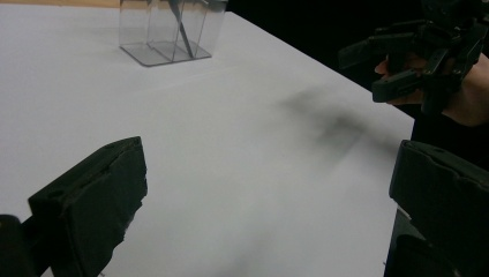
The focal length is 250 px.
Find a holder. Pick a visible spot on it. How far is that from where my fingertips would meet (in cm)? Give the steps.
Where the fingertips would meet: at (265, 155), depth ≈ 11.4 cm
Holder: at (168, 28), depth ≈ 30.0 cm
Forward = object depth − fingertip depth = 30.0 − 11.4 = 18.6 cm
Right of the fingertips ≈ -10.1 cm
Down from the fingertips ≈ -14.0 cm
Straight-line distance = √(forward² + right² + down²) = √(18.6² + (-10.1)² + (-14.0)²) = 25.4 cm
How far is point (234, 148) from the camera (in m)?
0.253
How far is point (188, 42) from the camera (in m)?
0.338
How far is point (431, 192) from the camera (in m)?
0.071
